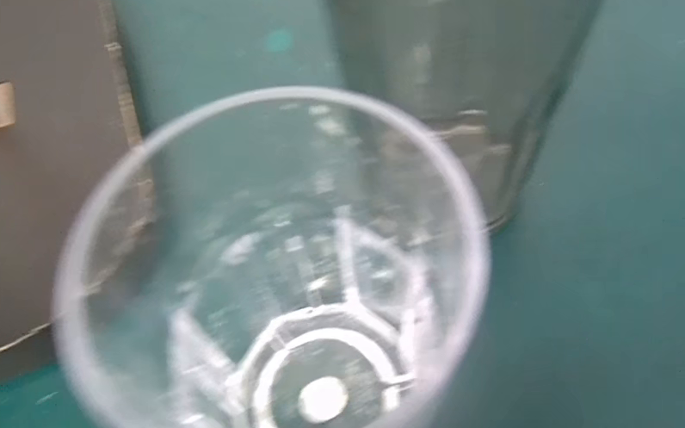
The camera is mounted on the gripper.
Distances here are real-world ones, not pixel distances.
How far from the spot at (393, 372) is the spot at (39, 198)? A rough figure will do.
6 inches.

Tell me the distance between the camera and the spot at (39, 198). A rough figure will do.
9 inches.

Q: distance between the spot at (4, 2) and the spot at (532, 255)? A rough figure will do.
11 inches.

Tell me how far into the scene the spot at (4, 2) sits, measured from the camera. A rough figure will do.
11 inches.

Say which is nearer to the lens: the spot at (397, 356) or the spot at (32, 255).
The spot at (397, 356).

